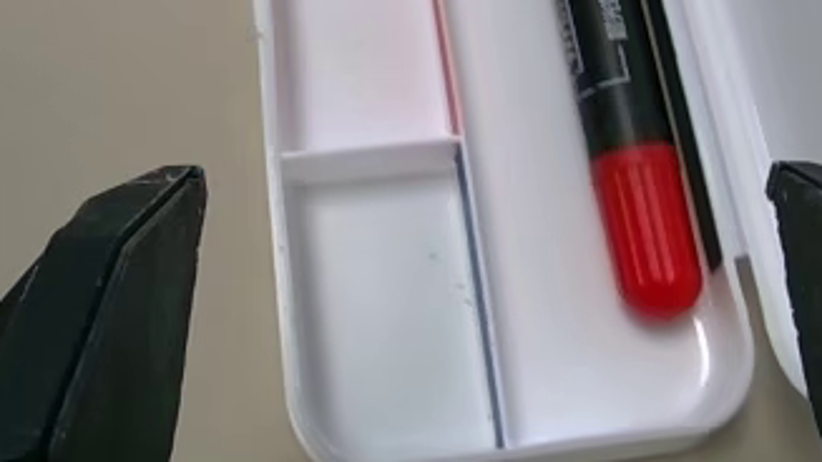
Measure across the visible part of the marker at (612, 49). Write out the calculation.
Actual size ≈ 1.8 cm
Edges: (566, 60), (649, 41)
Size in the image = √((649 - 566)² + (60 - 41)²) = 85 px
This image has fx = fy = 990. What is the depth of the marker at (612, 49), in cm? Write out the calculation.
Distance from the camera = focal length × actual size / size in the image = 990 × 1.8 / 85 = 21.0 cm
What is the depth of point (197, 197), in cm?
12.1
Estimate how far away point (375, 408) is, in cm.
18.9
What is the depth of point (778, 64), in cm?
19.1
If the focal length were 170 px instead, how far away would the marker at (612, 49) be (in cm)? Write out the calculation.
Distance from the camera = focal length × actual size / size in the image = 170 × 1.8 / 85 = 3.6 cm
